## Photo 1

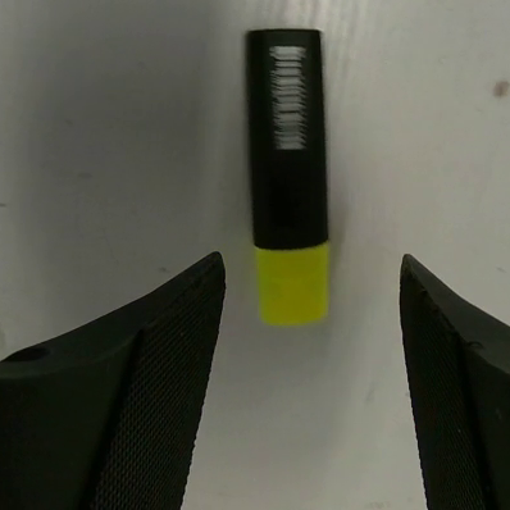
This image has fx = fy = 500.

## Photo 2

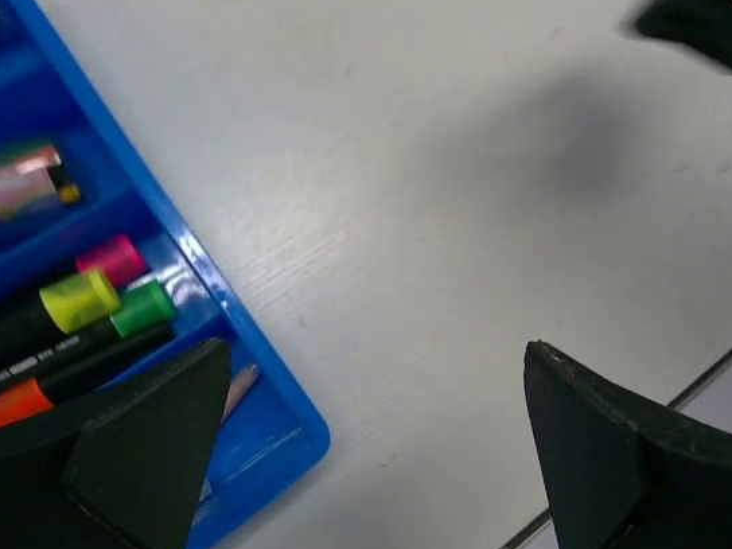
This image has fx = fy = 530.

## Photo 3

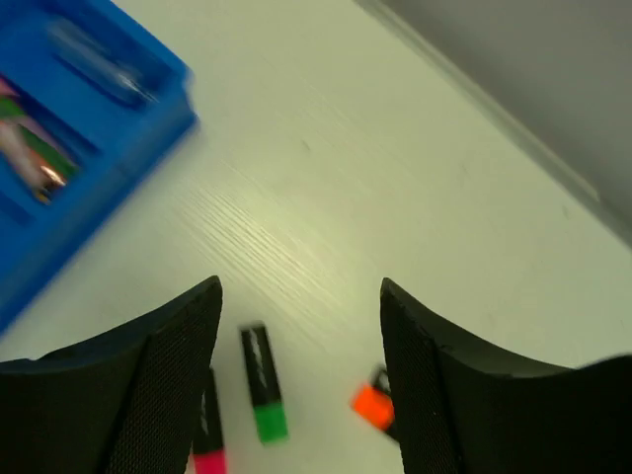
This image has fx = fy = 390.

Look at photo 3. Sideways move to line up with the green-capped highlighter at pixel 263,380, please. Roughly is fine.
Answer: Best guess: 41 millimeters left.
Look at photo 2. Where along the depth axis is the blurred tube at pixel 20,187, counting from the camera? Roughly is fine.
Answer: It's roughly 281 millimeters from the lens.
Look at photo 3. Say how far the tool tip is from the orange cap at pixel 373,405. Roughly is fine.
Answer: Looks like 255 millimeters.
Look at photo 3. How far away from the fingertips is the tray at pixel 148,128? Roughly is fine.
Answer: The tray at pixel 148,128 is 212 millimeters away.
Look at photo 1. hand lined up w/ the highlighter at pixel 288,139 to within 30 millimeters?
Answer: yes
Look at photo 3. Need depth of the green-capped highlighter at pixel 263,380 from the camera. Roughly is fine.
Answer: Its depth is about 344 millimeters.
